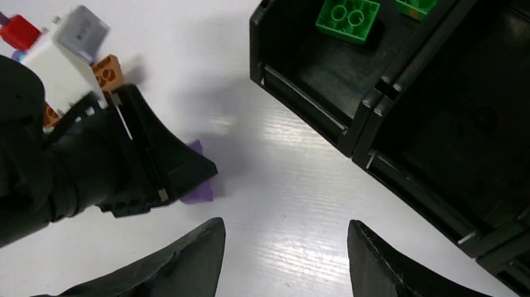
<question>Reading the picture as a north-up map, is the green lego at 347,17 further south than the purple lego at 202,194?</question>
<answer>no</answer>
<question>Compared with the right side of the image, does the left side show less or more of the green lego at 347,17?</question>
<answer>less</answer>
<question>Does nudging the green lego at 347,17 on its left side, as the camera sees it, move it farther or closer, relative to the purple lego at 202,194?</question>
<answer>farther</answer>
